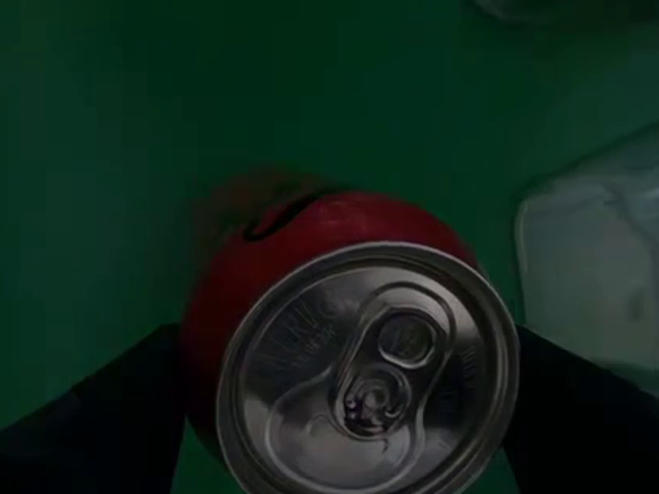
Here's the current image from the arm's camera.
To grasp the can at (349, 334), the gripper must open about 5.1 cm.
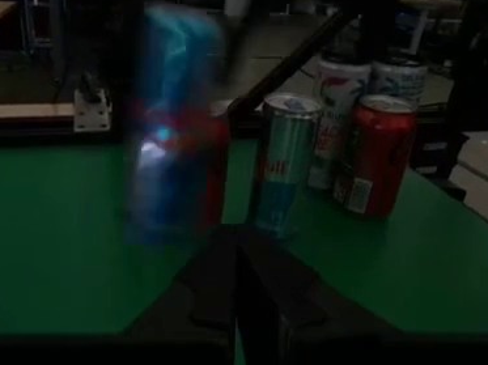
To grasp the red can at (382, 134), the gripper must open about 6.2 cm.
